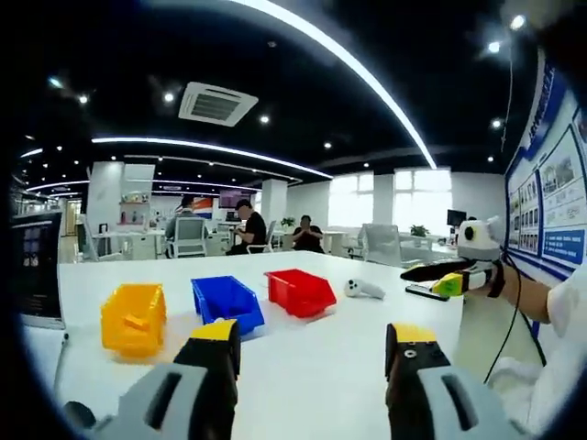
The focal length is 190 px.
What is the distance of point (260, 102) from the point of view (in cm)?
230.8

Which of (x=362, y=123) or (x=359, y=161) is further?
(x=359, y=161)

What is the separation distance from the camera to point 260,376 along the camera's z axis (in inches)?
8.73

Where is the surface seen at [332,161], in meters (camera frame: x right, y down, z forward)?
(0.667, -1.925, 4.764)

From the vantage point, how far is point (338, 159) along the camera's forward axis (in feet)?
15.267

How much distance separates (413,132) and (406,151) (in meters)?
1.236

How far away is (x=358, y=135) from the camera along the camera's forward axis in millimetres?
3363

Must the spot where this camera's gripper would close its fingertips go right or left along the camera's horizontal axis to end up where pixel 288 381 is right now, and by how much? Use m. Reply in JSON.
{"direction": "left", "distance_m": 0.023}

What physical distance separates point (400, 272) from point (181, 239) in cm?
249.5

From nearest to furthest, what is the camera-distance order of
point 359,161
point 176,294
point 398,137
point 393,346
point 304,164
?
1. point 393,346
2. point 176,294
3. point 398,137
4. point 359,161
5. point 304,164

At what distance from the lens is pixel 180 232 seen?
2155mm

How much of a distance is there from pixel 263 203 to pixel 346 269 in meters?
5.346

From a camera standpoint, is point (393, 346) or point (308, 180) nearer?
point (393, 346)

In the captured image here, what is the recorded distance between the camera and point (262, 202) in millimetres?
5918

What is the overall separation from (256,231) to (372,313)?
2226 millimetres

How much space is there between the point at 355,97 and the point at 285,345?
2942 mm

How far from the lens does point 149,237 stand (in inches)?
86.75

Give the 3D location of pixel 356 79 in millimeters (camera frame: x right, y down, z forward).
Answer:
(614, -1945, 1767)

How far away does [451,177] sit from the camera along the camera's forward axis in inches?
140.30

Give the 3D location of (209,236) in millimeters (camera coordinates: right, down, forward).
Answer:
(-1559, 19, 2837)

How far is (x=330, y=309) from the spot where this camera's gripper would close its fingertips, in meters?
0.385

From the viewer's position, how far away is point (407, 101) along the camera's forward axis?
6.440 ft

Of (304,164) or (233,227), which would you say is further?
(304,164)

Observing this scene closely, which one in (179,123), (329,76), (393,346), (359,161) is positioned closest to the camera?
(393,346)

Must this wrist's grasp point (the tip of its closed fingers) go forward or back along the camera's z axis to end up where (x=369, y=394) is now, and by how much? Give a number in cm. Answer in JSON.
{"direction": "forward", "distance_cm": 6.1}

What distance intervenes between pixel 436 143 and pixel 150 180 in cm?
573.8

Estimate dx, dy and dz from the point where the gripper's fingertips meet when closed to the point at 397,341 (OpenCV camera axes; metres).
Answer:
(0.048, 0.002, -0.046)
